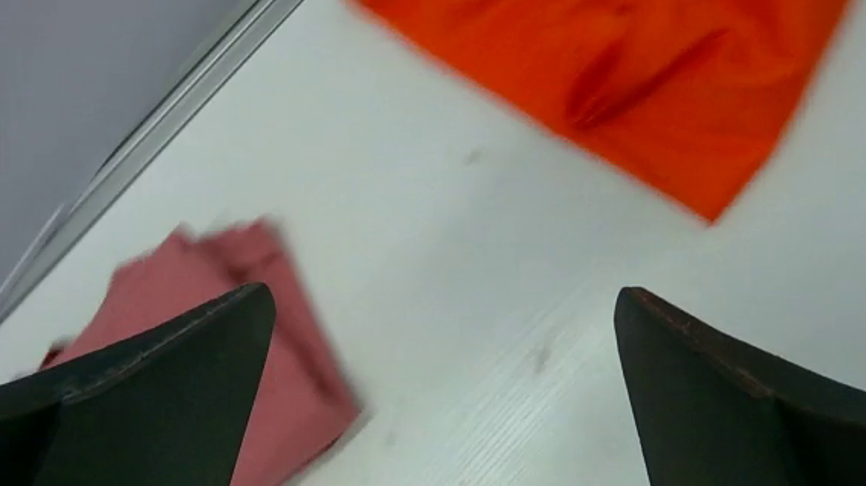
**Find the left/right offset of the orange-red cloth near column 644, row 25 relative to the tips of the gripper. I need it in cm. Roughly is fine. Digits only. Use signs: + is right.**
14

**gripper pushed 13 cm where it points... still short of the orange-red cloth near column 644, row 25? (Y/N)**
Y

